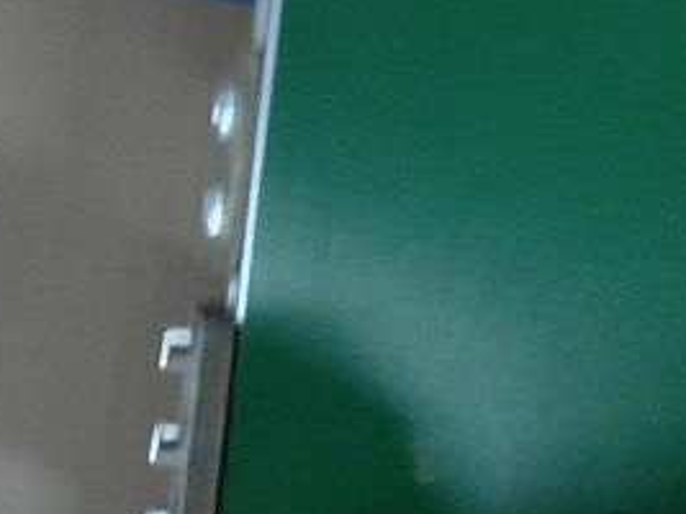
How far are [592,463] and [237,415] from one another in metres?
0.057

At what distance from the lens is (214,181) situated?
0.803 ft

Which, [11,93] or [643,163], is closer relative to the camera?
[643,163]

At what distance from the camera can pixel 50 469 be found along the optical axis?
0.243 meters

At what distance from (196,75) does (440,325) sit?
8.9 cm

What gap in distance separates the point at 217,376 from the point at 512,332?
0.046 metres

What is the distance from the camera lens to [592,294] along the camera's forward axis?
0.186m

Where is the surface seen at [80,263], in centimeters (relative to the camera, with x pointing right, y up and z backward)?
(-5.3, -0.1, -24.1)

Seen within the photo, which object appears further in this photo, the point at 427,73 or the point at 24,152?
the point at 24,152

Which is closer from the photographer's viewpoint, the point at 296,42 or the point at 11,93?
the point at 296,42

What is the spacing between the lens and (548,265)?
18.4 cm

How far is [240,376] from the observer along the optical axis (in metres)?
0.177

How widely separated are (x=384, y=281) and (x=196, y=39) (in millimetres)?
86

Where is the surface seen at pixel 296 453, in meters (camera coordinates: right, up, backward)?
(-0.007, -0.030, -0.179)

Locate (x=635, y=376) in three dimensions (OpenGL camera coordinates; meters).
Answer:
(0.046, -0.019, -0.188)

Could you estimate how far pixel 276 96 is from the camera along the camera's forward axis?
17.4cm

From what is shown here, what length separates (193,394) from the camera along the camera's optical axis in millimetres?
176

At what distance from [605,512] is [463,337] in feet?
0.123

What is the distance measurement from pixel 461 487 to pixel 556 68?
2.58 inches

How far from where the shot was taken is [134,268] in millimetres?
243

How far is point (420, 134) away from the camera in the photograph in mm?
179
